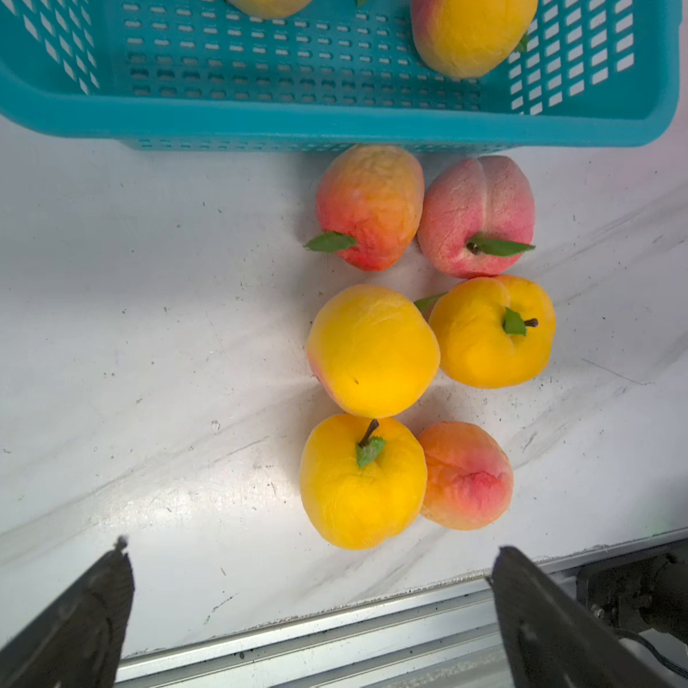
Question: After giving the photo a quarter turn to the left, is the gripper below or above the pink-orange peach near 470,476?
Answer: below

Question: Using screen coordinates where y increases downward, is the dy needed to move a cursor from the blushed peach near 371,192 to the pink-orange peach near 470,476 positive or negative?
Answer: positive

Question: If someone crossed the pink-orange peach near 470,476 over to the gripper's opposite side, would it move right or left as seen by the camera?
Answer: left

